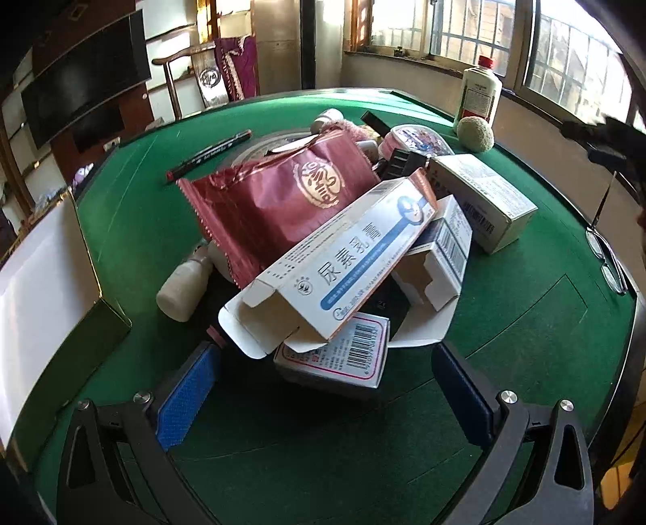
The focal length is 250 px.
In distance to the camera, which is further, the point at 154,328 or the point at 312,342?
the point at 154,328

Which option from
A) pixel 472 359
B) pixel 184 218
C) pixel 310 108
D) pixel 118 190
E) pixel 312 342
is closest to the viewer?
pixel 312 342

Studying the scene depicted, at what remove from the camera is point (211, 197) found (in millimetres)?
122

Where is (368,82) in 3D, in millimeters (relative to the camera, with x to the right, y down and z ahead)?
(332, -1403, 1404)

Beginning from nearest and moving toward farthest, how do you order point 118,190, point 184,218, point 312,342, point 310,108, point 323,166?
point 312,342
point 323,166
point 184,218
point 118,190
point 310,108

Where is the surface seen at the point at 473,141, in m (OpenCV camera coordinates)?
(0.253, -0.223, 0.316)

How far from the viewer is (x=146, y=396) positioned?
0.207 feet

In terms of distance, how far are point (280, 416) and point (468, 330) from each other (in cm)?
13.5

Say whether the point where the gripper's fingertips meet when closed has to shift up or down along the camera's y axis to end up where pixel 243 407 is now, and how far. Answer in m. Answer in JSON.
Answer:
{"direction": "down", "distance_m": 0.042}

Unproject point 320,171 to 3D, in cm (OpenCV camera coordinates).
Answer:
(-0.2, -7.1, 16.4)

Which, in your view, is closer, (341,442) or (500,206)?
(341,442)

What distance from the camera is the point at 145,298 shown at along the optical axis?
16.3 centimetres

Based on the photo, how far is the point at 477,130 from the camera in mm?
302

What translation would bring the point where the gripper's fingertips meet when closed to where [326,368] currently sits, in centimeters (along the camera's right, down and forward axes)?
(0.1, 0.7, -2.8)

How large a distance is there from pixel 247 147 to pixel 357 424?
14.12 inches

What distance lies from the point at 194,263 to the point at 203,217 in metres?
0.057

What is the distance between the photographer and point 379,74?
4.215ft

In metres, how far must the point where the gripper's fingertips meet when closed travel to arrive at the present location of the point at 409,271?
0.062

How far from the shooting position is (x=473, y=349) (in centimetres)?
14.1

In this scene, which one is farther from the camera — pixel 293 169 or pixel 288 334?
pixel 293 169

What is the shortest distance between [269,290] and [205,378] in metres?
0.052

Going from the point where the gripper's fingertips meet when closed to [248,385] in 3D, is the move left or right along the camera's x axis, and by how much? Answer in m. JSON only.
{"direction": "left", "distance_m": 0.043}

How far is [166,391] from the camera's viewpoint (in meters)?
0.069

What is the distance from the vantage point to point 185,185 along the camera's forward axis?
0.106m

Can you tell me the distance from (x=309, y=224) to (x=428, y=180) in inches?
5.95

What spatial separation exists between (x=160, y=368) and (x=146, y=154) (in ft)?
1.445

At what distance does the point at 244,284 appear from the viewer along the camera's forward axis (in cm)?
11.9
